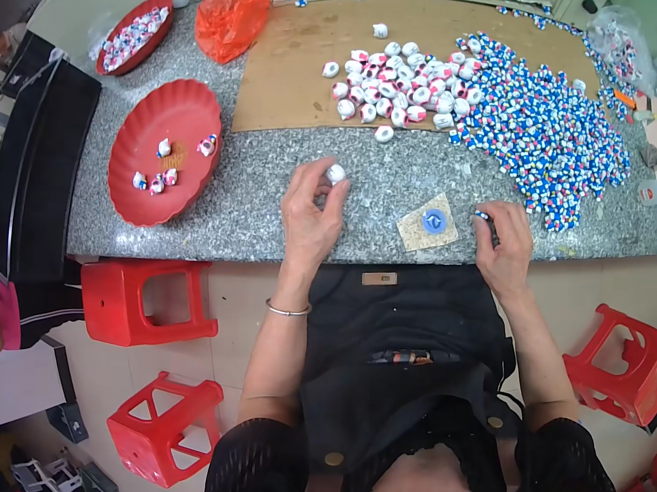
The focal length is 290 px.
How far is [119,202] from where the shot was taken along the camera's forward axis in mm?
394

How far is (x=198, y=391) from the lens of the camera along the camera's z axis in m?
1.093

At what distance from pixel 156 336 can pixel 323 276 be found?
0.753m

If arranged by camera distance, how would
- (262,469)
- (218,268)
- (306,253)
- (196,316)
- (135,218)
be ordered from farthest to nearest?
(218,268) → (196,316) → (135,218) → (306,253) → (262,469)

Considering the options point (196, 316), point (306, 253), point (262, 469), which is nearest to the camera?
point (262, 469)

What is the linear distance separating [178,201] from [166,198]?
2.4 centimetres

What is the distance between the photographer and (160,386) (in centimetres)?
108.4

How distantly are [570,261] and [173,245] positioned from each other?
1.326 m

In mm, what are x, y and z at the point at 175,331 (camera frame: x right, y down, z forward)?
(-576, 325, 962)

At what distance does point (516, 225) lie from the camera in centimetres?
29.1

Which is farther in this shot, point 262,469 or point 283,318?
point 283,318

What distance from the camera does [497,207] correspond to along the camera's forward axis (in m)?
0.305

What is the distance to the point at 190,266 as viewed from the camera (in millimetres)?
1064

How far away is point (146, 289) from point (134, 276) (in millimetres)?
442

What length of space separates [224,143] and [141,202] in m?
0.173

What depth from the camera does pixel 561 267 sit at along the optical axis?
91.7 cm

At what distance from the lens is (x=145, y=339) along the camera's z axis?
2.669 ft

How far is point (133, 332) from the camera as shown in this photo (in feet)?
2.480

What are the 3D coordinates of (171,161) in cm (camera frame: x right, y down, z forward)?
(-26.4, -14.0, 42.7)

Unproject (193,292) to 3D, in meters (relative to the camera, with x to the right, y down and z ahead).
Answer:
(-0.532, 0.183, 1.060)

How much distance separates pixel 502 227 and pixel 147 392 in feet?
5.039
